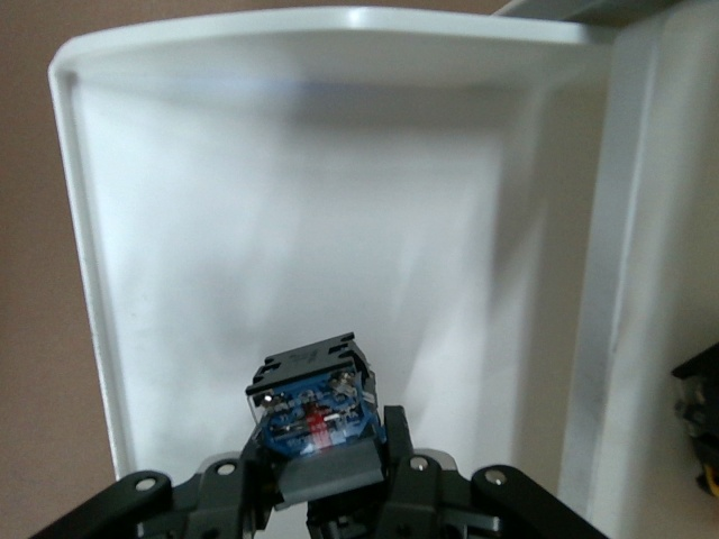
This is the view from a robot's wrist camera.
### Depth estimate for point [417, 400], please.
0.217 m

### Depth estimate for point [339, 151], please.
0.179 m

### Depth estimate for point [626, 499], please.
0.152 m

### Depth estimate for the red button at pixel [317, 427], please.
0.129 m

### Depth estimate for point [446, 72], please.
0.149 m

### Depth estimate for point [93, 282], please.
0.160 m

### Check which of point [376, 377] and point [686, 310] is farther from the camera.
point [376, 377]

